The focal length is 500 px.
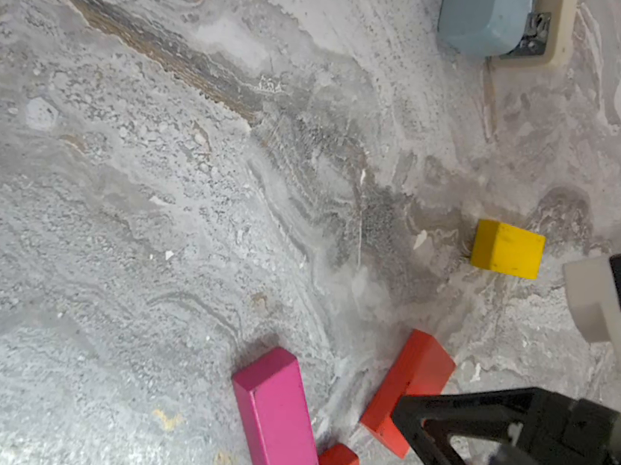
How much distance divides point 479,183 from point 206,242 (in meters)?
0.189

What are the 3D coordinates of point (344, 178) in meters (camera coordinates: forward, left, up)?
(0.249, -0.014, 0.026)

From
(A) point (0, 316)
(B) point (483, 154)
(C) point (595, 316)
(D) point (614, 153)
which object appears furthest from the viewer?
(D) point (614, 153)

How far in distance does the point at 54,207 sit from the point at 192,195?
5.3cm

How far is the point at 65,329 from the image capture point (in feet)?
0.569

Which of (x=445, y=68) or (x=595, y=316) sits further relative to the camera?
(x=445, y=68)

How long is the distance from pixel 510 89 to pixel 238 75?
19.9 cm

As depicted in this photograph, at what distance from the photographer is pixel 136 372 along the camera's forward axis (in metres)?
0.196

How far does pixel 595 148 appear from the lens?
0.415 meters

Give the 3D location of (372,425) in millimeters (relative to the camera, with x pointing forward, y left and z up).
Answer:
(287, -30, -96)

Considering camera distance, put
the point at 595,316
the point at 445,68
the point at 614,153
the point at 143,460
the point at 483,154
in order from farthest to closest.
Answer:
the point at 614,153, the point at 483,154, the point at 445,68, the point at 595,316, the point at 143,460

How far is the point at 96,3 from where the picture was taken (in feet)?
0.516

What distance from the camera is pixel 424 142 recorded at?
28.4 centimetres

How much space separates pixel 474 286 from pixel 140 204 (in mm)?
231

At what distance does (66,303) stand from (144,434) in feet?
0.212

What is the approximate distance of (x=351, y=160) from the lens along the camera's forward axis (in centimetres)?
25.0

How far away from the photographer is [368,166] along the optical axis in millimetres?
259

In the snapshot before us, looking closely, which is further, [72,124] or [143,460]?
[143,460]

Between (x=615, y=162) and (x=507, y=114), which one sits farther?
(x=615, y=162)

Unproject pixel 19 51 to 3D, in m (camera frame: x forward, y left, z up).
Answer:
(0.145, 0.094, 0.054)

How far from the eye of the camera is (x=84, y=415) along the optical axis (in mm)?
185

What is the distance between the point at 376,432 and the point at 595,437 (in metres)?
0.111

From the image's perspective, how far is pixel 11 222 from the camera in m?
0.154
